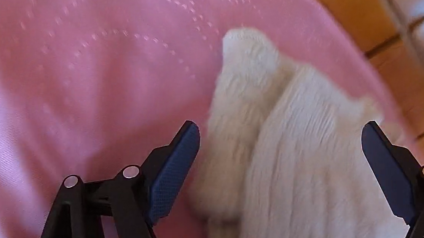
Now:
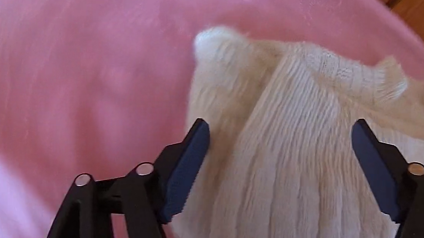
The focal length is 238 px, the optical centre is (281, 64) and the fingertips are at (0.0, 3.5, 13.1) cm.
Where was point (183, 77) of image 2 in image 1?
[209, 65]
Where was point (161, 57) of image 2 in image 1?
[193, 41]
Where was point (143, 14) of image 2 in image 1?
out of view
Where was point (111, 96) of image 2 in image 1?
[142, 59]
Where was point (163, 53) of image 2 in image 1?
[195, 38]
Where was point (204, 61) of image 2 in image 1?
[238, 53]
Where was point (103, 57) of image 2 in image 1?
[139, 21]
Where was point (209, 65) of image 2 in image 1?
[243, 58]
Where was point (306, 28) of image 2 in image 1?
[304, 56]
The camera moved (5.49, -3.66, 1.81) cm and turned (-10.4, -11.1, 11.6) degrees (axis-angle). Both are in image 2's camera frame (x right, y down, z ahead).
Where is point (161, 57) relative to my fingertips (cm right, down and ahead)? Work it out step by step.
Same point in image 1: (193, 41)
Lens distortion: too large to triangulate
Estimated depth ~ 17.5 cm
Right of the camera ~ -9.7 cm
Down from the camera ~ -0.6 cm
Offset = (right, down, depth) - fingertips = (-9.7, -0.6, 17.5) - (0.0, 3.5, 13.1) = (-9.7, -4.1, 4.4) cm
If I closed now, would that point be between the fingertips? no
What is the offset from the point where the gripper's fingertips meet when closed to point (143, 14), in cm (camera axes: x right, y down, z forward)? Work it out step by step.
Same point in image 1: out of view, so can't triangulate
Estimated depth ~ 18.4 cm
Right of the camera ~ -12.4 cm
Down from the camera ~ -4.5 cm
Offset = (right, down, depth) - fingertips = (-12.4, -4.5, 18.4) - (0.0, 3.5, 13.1) = (-12.4, -8.0, 5.3) cm
If I closed now, would that point be between the fingertips? no
